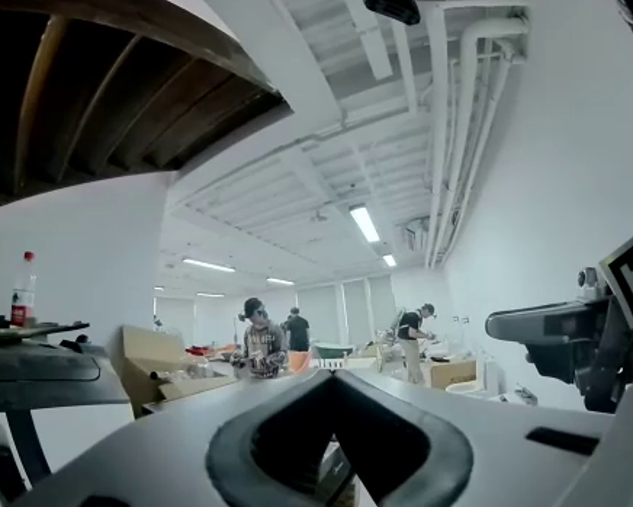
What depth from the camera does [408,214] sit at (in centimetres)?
328.6

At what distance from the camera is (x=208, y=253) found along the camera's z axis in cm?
414.7

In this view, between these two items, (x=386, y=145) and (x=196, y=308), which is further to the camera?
(x=196, y=308)

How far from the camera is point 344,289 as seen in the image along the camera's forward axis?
16.996ft

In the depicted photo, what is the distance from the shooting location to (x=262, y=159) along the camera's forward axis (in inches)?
64.05

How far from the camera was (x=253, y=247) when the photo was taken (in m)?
4.054

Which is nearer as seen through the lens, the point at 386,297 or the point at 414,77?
the point at 414,77

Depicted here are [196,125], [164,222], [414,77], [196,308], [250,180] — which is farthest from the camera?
[196,308]

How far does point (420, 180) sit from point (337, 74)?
5.521 ft

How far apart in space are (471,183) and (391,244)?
2517 millimetres

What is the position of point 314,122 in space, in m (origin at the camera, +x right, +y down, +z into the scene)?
(-0.023, -0.877, 1.338)

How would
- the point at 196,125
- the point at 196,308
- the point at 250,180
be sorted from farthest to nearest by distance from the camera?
the point at 196,308
the point at 250,180
the point at 196,125

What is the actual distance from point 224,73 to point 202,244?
3.407m

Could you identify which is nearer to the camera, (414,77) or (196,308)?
(414,77)

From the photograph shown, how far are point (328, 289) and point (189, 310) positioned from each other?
3722 mm

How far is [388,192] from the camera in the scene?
2.656 meters

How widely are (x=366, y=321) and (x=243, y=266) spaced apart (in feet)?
10.347

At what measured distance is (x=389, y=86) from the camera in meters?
1.106

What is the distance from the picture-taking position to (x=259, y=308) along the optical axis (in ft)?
6.877

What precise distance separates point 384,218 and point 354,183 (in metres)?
0.940

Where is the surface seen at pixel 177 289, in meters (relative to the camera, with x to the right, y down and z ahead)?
(-3.398, 0.859, 4.819)

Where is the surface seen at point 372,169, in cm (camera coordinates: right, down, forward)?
(59.1, -91.2, 220.7)

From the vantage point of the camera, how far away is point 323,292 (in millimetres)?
5435
